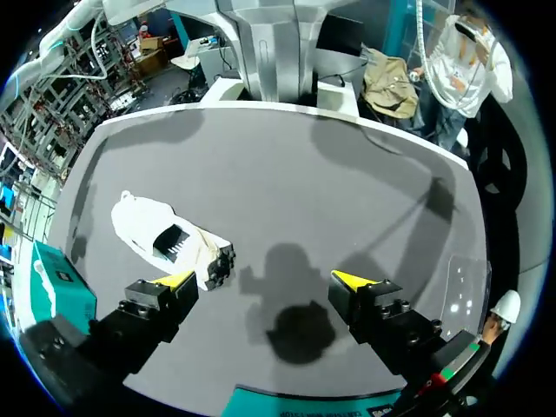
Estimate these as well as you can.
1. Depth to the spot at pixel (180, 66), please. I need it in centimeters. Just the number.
141.7
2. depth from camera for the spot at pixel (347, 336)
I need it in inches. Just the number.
9.2
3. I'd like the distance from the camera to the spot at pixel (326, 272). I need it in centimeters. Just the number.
28.0
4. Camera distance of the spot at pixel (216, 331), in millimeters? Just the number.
248
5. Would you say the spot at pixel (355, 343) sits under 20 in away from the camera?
yes
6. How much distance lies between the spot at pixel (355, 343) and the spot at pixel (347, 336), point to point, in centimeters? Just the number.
2.3
